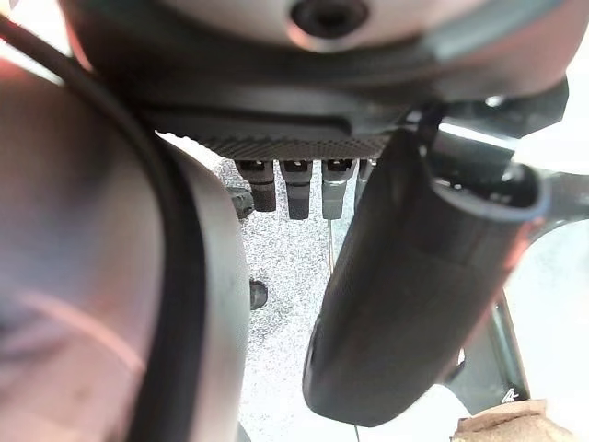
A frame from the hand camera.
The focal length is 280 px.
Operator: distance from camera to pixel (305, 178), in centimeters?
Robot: Around 13.2 centimeters.
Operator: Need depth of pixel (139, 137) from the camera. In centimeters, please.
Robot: Around 6.2 centimeters.
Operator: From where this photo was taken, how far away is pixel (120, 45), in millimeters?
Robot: Around 46 millimeters.
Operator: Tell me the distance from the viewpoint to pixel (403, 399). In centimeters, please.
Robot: Around 7.3 centimeters.
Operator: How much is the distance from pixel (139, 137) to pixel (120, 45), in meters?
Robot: Around 0.019 meters.
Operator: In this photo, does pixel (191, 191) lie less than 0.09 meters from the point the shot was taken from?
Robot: Yes.
